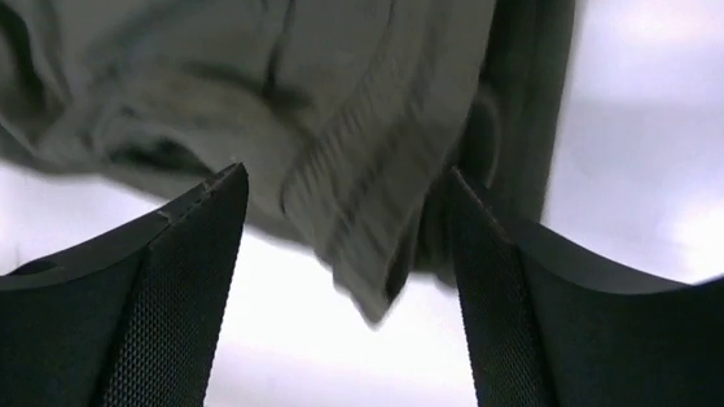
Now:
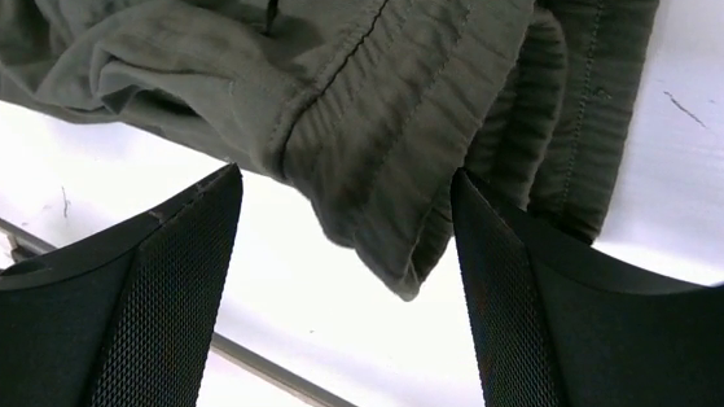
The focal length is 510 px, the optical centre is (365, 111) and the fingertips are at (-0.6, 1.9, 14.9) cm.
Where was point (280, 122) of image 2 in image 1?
[282, 164]
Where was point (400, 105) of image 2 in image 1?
[380, 153]
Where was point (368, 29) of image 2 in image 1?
[353, 94]
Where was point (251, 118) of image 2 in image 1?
[257, 162]
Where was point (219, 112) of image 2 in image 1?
[224, 157]
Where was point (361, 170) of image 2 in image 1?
[350, 202]
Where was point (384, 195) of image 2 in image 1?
[368, 220]
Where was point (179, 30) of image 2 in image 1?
[192, 91]
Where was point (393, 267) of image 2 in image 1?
[372, 278]
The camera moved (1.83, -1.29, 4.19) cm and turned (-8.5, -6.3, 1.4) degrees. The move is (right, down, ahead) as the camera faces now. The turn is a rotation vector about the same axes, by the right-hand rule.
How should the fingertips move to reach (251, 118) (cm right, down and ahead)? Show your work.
Same point in image 1: (257, 162)
Lens distortion: small
Without the rotation = (257, 162) rotated by (8.5, 6.3, -1.4) degrees = (315, 88)
Parallax in x = 315 − 251 = 64 px
Pixels from centre = 315 − 365 = -50 px
Depth = (focal length × move right − pixels from centre × move ahead) ÷ parallax = (510 × 1.83 − (-50) × 4.19) ÷ 64 = (933.3 − (-209.5)) ÷ 64 = 1142.8 ÷ 64 = 17.9 cm
Right of the camera = (x − centre x) × depth ÷ focal length = (251 − 365) × 17.9 ÷ 510 = -4.0 cm
Down from the camera = (y − centre y) × depth ÷ focal length = (118 − 111) × 17.9 ÷ 510 = 0.2 cm
From the fingertips = (right, down, depth) − fingertips = (-4.0, 0.2, 17.9) − (-0.6, 1.9, 14.9) = (-3.4, -1.7, 3.0) cm
Would closing now pinch that exact spot? no
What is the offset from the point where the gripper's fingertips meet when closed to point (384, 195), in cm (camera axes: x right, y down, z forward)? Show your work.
Same point in image 1: (368, 220)
Lens distortion: small
Without the rotation = (368, 220) rotated by (8.5, 6.3, -1.4) degrees = (426, 142)
Parallax in y = 142 − 195 = -53 px
Pixels from centre = 142 − 111 = 31 px
Depth = (focal length × move down − pixels from centre × move ahead) ÷ parallax = (510 × (-1.29) − 31 × 4.19) ÷ (-53) = (-657.9 − 129.89) ÷ (-53) = -787.79 ÷ (-53) = 14.9 cm
Right of the camera = (x − centre x) × depth ÷ focal length = (384 − 365) × 14.9 ÷ 510 = 0.6 cm
Down from the camera = (y − centre y) × depth ÷ focal length = (195 − 111) × 14.9 ÷ 510 = 2.5 cm
From the fingertips = (right, down, depth) − fingertips = (0.6, 2.5, 14.9) − (-0.6, 1.9, 14.9) = (1.2, 0.6, 0.0) cm
Would closing now pinch that exact spot? yes
